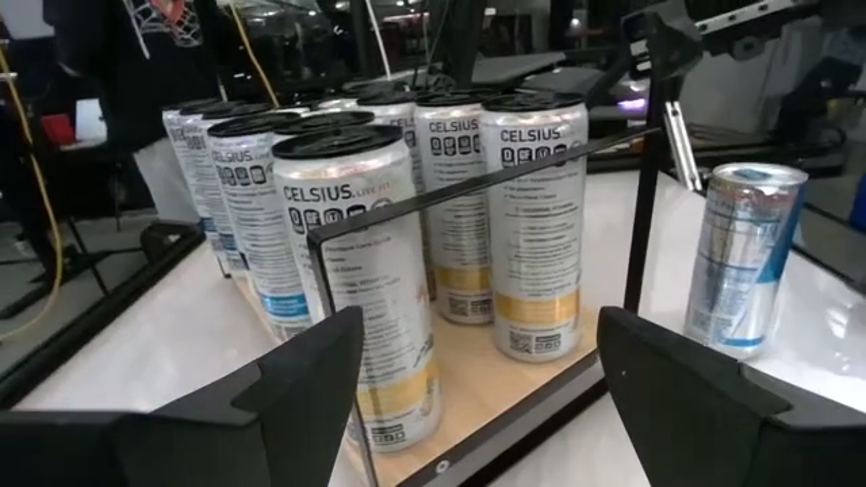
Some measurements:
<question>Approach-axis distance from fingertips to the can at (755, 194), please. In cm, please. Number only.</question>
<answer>17.5</answer>
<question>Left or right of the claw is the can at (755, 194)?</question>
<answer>right</answer>
